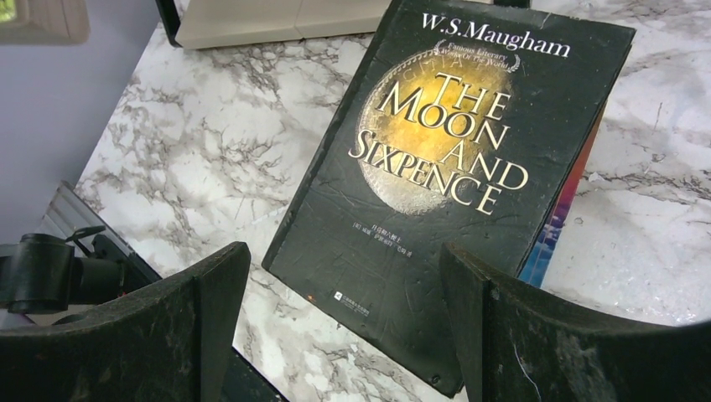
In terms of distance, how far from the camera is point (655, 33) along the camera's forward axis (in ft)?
0.953

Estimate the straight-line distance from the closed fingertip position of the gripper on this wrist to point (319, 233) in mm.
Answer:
96

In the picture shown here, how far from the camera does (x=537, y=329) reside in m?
0.070

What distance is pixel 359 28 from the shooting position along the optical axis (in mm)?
414

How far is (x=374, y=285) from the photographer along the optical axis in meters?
0.218

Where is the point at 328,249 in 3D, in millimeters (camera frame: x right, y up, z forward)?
(-20, -30, 237)

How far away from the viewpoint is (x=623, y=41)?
7.41 inches

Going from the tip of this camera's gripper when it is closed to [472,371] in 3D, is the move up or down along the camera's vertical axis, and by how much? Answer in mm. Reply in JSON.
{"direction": "down", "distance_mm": 32}

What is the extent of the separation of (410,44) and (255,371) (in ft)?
1.176

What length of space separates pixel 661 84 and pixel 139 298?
0.367m

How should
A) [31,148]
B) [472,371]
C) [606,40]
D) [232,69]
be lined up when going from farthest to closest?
[31,148] > [232,69] > [606,40] > [472,371]

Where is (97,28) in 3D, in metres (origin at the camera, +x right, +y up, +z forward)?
(-0.447, 0.301, 0.616)

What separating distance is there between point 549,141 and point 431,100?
0.237 feet

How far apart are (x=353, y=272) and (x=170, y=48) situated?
0.586 metres

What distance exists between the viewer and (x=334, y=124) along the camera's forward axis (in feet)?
0.838

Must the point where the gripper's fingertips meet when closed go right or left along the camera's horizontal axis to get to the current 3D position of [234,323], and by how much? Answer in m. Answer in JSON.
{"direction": "left", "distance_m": 0.038}

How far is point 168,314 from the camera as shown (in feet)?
0.273

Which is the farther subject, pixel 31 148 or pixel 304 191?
pixel 31 148

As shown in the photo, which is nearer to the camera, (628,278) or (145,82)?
(628,278)

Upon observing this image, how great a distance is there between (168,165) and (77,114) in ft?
0.875

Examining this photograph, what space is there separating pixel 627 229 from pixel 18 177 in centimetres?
86.5

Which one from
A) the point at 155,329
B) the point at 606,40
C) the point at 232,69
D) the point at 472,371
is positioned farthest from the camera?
the point at 232,69

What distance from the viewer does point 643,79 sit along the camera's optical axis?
287mm

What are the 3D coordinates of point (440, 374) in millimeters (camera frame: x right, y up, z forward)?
(44, -91, 193)

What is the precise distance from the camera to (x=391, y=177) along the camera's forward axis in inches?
8.96

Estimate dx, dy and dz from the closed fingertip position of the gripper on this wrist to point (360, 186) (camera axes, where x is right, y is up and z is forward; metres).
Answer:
(0.008, 0.029, 0.087)
